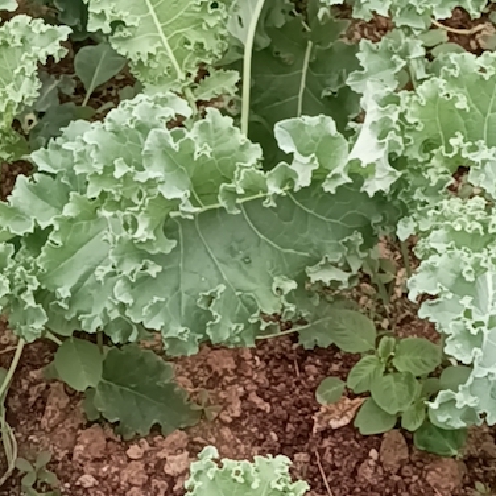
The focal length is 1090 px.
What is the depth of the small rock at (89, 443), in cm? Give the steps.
Edge pixels: (90, 427), (90, 460)
Real span ~ 7.1 cm
Apparent span = 460 - 427 = 33 px
Distance = focal length * real span / apparent span = 1090 * 7.1 / 33 = 234.5 cm
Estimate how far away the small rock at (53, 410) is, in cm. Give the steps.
Edge pixels: (62, 384), (49, 433)
Real span ~ 11.0 cm
Apparent span = sqrt((62 - 49)**2 + (433 - 384)**2) = 51 px
Distance = focal length * real span / apparent span = 1090 * 11.0 / 51 = 235.1 cm
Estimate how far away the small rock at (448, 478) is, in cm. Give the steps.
Edge pixels: (425, 475), (464, 475)
Real span ~ 8.1 cm
Apparent span = 464 - 425 = 39 px
Distance = focal length * real span / apparent span = 1090 * 8.1 / 39 = 226.4 cm
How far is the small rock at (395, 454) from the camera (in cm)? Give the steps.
Edge pixels: (393, 429), (393, 473)
Real span ~ 9.1 cm
Apparent span = 473 - 429 = 44 px
Distance = focal length * real span / apparent span = 1090 * 9.1 / 44 = 225.4 cm
